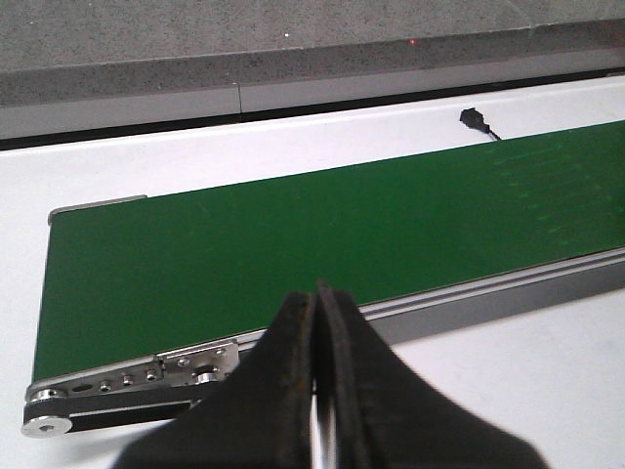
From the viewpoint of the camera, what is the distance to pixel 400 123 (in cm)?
61.4

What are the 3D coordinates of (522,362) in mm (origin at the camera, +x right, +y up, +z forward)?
(170, -121, 392)

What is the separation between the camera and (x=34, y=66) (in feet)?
1.639

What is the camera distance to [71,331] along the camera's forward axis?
0.324 meters

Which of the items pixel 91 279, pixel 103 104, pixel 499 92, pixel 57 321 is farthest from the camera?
pixel 499 92

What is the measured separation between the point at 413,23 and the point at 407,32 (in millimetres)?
26

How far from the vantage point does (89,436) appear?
34.6 cm

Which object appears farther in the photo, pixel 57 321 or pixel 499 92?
pixel 499 92

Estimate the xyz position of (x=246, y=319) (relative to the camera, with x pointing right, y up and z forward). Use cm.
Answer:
(-4.7, -7.4, 33.6)

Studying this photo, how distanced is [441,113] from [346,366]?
0.594 m

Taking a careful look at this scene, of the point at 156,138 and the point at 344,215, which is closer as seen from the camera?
the point at 344,215

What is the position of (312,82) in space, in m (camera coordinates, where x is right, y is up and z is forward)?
(0.000, 0.160, 0.591)

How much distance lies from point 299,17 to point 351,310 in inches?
22.11

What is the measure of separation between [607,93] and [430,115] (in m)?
0.266

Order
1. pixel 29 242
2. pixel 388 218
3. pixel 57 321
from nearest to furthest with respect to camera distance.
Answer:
pixel 57 321 < pixel 388 218 < pixel 29 242

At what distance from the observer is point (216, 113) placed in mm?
594

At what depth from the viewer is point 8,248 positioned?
45.9cm

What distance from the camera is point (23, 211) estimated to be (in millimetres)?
491

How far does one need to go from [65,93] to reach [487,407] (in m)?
0.515

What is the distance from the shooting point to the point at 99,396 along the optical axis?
0.998 ft

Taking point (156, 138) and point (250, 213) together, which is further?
point (156, 138)

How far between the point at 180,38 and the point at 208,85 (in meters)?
0.060

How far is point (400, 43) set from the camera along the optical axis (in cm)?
57.1
